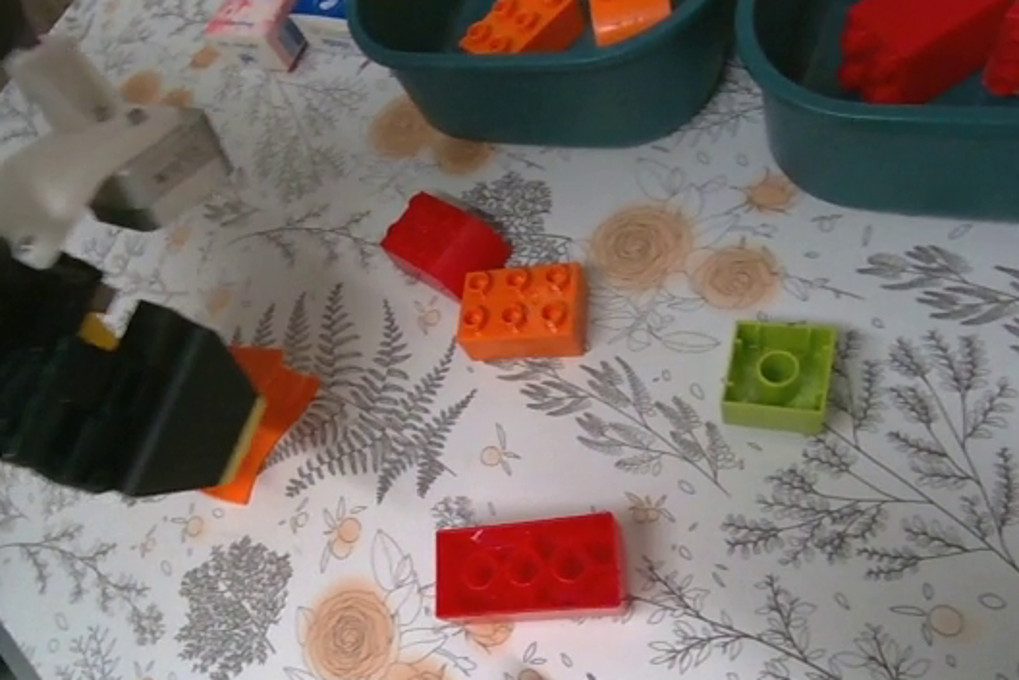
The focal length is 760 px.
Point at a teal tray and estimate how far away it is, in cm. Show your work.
Position in the image: (632, 91)
Edge pixels: (388, 68), (722, 68)
Apparent size = 722 − 388 = 334 px
Real size ≈ 13.2 cm
Distance = focal length × real size ÷ apparent size = 760 × 13.2 ÷ 334 = 30.0 cm
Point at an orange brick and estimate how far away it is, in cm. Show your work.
Position in the image: (520, 310)
Edge pixels: (463, 315), (586, 309)
Apparent size = √((586 − 463)² + (315 − 309)²) = 123 px
Real size ≈ 4.8 cm
Distance = focal length × real size ÷ apparent size = 760 × 4.8 ÷ 123 = 29.7 cm
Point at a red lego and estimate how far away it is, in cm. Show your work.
Position in the image: (554, 568)
Edge pixels: (436, 575), (623, 563)
Apparent size = √((623 − 436)² + (575 − 563)²) = 187 px
Real size ≈ 6.5 cm
Distance = focal length × real size ÷ apparent size = 760 × 6.5 ÷ 187 = 26.4 cm
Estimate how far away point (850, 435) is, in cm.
25.2
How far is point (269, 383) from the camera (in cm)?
31.7
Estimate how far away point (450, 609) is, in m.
0.260
